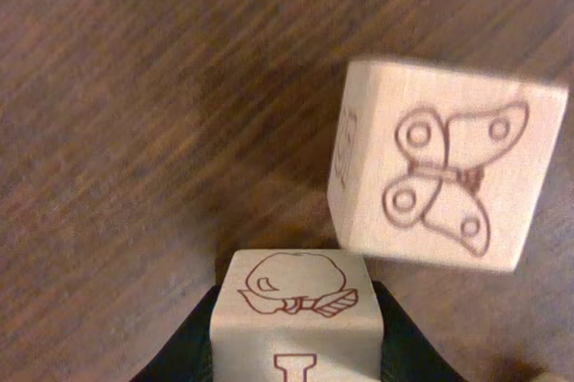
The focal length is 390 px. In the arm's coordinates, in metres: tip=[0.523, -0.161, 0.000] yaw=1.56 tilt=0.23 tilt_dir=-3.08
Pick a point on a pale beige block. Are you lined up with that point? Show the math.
Pale beige block: pixel (295, 309)
Going straight down, the gripper lands at: (298, 305)
Gap right in the picture ≈ 0.000 m
Gap up in the picture ≈ 0.013 m
Picture right, in the arm's axes = (cos(yaw), sin(yaw)) = (cos(1.56), sin(1.56)) = (0.011, 1.000)
Picture up, in the arm's axes = (-sin(yaw), cos(yaw)) = (-1.000, 0.011)
Move = gap right × picture right + gap up × picture up = 0.000 × (0.011, 1.000) + 0.013 × (-1.000, 0.011) = (-0.013, 0.000) m
New position = tip + move = (0.523, -0.161) + (-0.013, 0.000) = (0.510, -0.161) m
Length of the move = √((-0.013)² + 0.000²) = 0.013 m
Lined up (within 0.02 m)? 0.013 < 0.02, so yes
